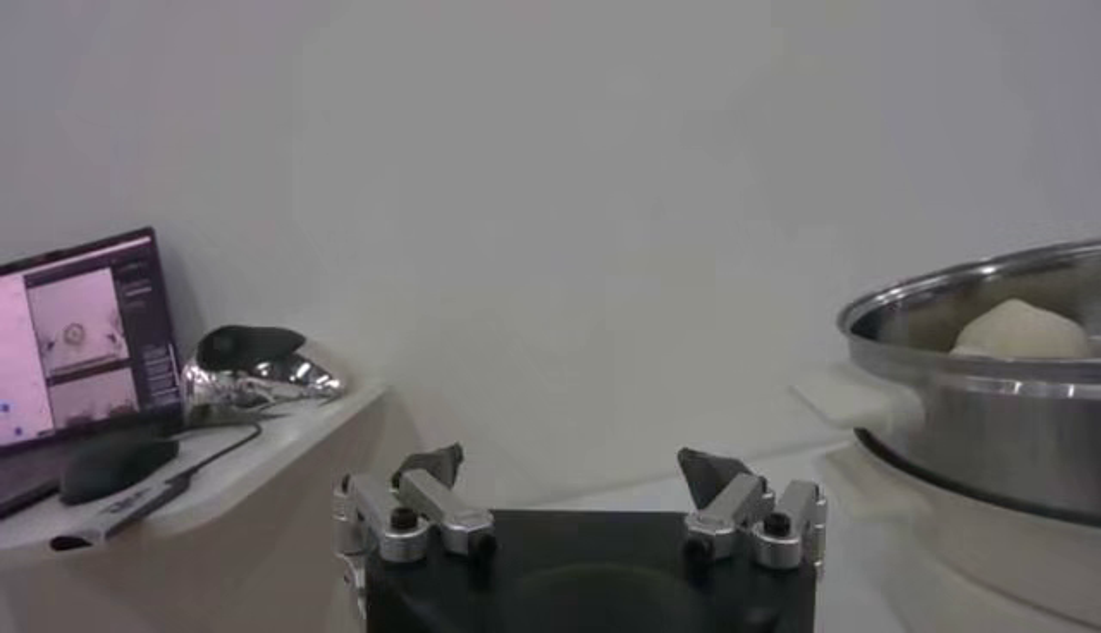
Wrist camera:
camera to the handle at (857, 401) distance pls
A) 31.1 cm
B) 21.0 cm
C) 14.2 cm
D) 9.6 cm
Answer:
A
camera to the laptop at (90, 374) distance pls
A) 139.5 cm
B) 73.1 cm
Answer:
B
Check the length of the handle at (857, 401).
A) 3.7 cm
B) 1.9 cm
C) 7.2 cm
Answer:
C
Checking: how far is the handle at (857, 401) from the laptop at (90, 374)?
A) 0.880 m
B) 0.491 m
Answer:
A
